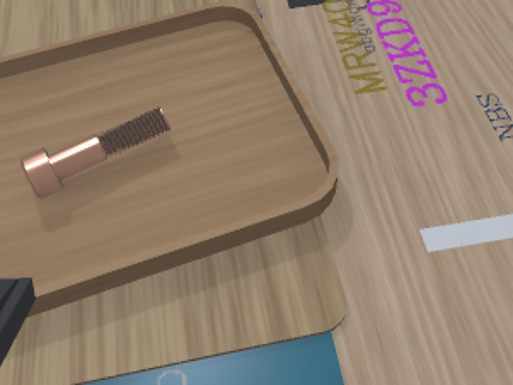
After a 20 cm push forward along its pointing axis, is the end effector still shy of the tray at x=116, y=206? no
how far is the bolt in front of gripper along the direction its pointing roughly 11.4 cm
Is the separation between the surface at x=430, y=114 and the tool tip below 10 cm? no
How far laterally do the gripper fingers have to travel to be aligned with the tray? left: 6.2 cm
